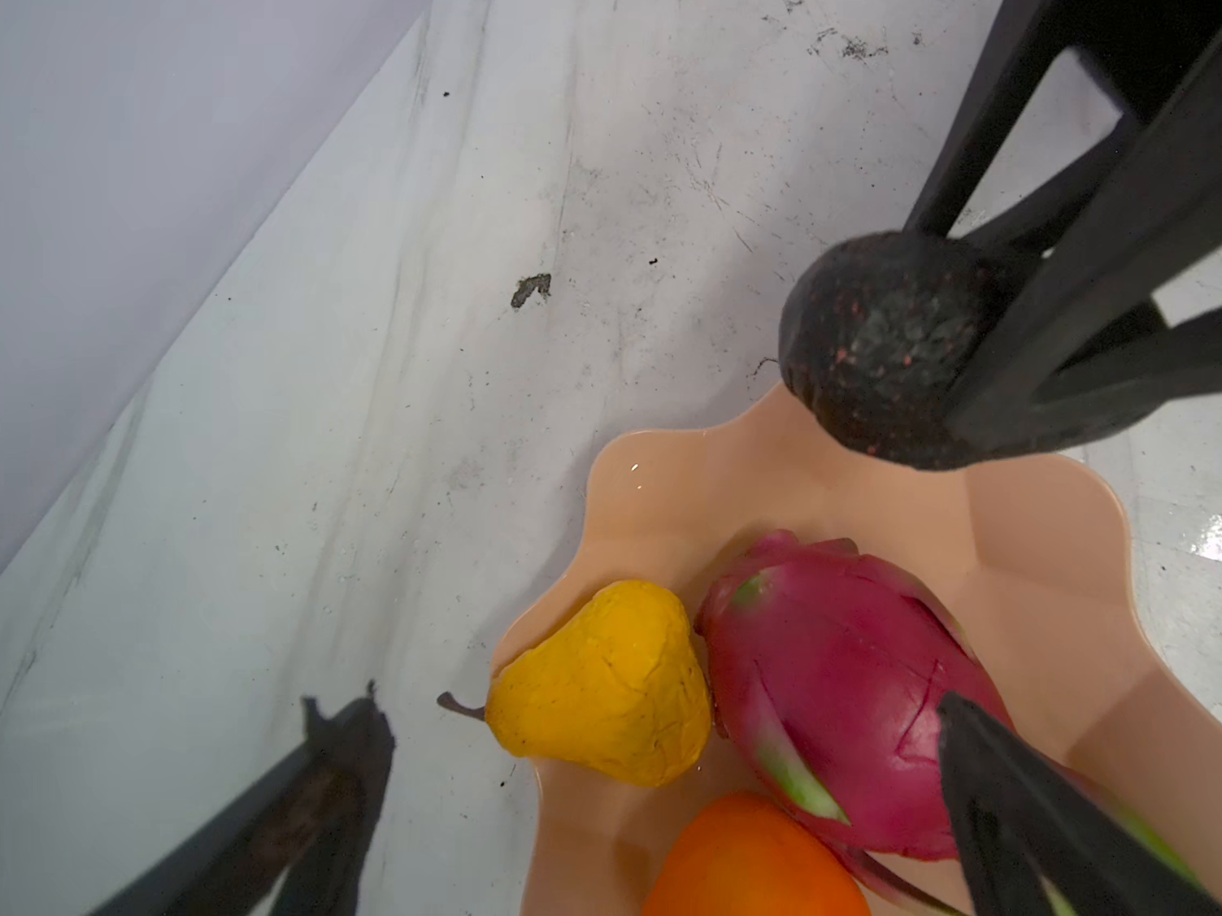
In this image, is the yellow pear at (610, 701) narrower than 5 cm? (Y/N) N.
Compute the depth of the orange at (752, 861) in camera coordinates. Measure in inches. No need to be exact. Roughly 7 in.
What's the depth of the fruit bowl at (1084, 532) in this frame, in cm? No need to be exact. Roughly 19 cm.
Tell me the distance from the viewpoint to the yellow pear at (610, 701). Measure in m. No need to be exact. Roughly 0.19 m.
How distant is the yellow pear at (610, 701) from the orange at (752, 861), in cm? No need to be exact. Roughly 6 cm.
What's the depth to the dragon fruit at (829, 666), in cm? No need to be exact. Roughly 17 cm.
